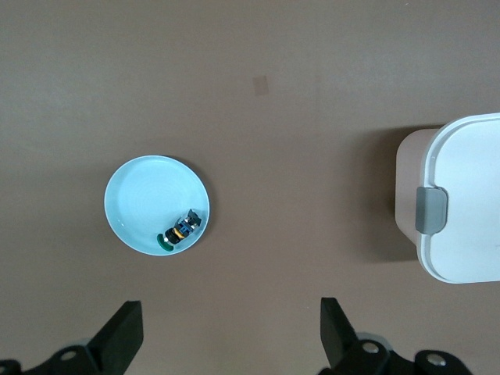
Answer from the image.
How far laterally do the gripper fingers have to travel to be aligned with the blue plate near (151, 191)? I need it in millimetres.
left by 170
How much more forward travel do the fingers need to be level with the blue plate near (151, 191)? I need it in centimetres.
38.0
